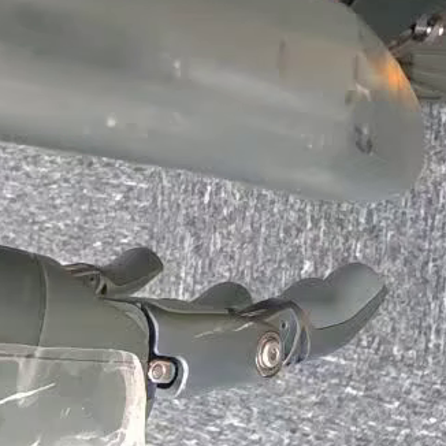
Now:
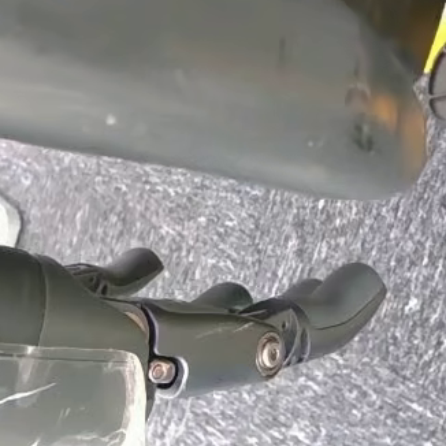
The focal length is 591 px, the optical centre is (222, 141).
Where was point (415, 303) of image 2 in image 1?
[309, 265]
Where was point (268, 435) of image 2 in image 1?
[206, 432]
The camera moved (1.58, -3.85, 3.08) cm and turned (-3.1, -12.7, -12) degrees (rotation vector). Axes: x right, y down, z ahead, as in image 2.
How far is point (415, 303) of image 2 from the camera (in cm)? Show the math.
Same point in image 1: (309, 265)
Lens distortion: small
With the camera's turn undone = (309, 265) rotated by (3.1, 12.7, 12) degrees = (421, 268)
Disparity in y = 268 - 303 = -35 px
Pixels from centre = 268 - 141 = 127 px
Depth = (focal length * move down - pixels from centre * move ahead) / disparity = (591 * (-3.85) - 127 * 3.08) / (-35) = (-2275.35 - 391.16) / (-35) = -2666.51 / (-35) = 76.2 cm
